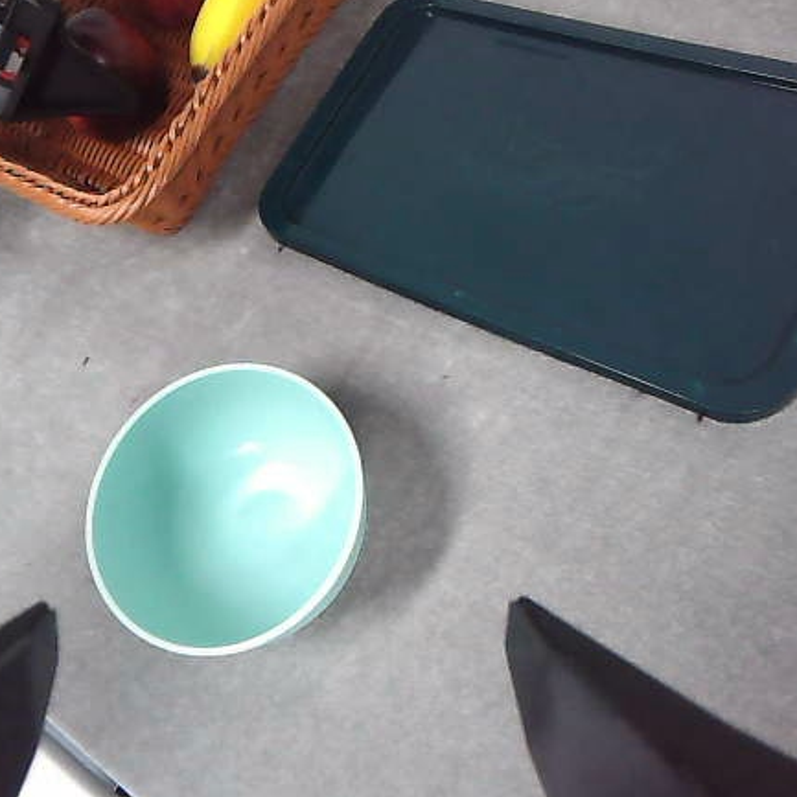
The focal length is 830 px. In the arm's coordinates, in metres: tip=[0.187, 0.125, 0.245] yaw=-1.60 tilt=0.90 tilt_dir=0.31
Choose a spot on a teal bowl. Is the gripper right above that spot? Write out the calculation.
Teal bowl: at (227, 490)
Spot straight below the gripper: (512, 761)
Gap right in the picture: about -0.115 m
Gap up in the picture: about 0.119 m
Picture right, in the arm's axes = (cos(yaw), sin(yaw)) = (cos(-1.60), sin(-1.60)) = (-0.029, -1.000)
Picture up, in the arm's axes = (-sin(yaw), cos(yaw)) = (1.000, -0.029)
Move = gap right * picture right + gap up * picture up = -0.115 * (-0.029, -1.000) + 0.119 * (1.000, -0.029) = (0.122, 0.112) m
New position = tip + move = (0.187, 0.125) + (0.122, 0.112) = (0.309, 0.237) m
Distance to move = sqrt(0.122^2 + 0.112^2) = 0.166 m
Lined up (within 0.02 m)? 0.166 >= 0.02, so no
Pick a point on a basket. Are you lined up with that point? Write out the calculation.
Basket: at (150, 181)
Spot straight below the gripper: (512, 761)
Gap right in the picture: about -0.131 m
Gap up in the picture: about 0.257 m
Picture right, in the arm's axes = (cos(yaw), sin(yaw)) = (cos(-1.60), sin(-1.60)) = (-0.029, -1.000)
Picture up, in the arm's axes = (-sin(yaw), cos(yaw)) = (1.000, -0.029)
Move = gap right * picture right + gap up * picture up = -0.131 * (-0.029, -1.000) + 0.257 * (1.000, -0.029) = (0.261, 0.124) m
New position = tip + move = (0.187, 0.125) + (0.261, 0.124) = (0.448, 0.249) m
Distance to move = sqrt(0.261^2 + 0.124^2) = 0.289 m
Lined up (within 0.02 m)? 0.289 >= 0.02, so no
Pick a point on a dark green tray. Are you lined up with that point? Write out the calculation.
Dark green tray: at (628, 201)
Spot straight below the gripper: (512, 761)
Gap right in the picture: about 0.078 m
Gap up in the picture: about 0.228 m
Picture right, in the arm's axes = (cos(yaw), sin(yaw)) = (cos(-1.60), sin(-1.60)) = (-0.029, -1.000)
Picture up, in the arm's axes = (-sin(yaw), cos(yaw)) = (1.000, -0.029)
Move = gap right * picture right + gap up * picture up = 0.078 * (-0.029, -1.000) + 0.228 * (1.000, -0.029) = (0.226, -0.085) m
New position = tip + move = (0.187, 0.125) + (0.226, -0.085) = (0.413, 0.040) m
Distance to move = sqrt(0.226^2 + (-0.085)^2) = 0.241 m
Lined up (within 0.02 m)? 0.241 >= 0.02, so no
